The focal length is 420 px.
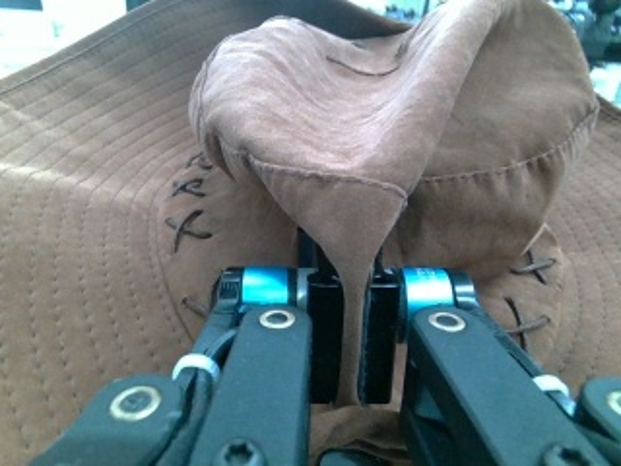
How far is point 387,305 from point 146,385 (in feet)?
0.161

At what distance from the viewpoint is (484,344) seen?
69mm

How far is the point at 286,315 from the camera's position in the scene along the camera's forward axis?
78 mm

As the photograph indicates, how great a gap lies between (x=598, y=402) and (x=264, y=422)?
0.045 metres

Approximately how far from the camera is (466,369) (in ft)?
0.208

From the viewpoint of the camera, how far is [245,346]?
0.220ft

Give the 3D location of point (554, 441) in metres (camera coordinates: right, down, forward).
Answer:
(0.029, 0.025, 0.050)

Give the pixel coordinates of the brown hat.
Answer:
[30,292]

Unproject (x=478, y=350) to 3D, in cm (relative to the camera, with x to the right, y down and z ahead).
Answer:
(2.7, 1.9, 6.8)

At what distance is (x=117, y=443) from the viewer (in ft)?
0.164

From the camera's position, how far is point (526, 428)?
5.2 centimetres

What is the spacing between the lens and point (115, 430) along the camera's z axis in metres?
0.052

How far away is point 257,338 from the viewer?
6.9cm
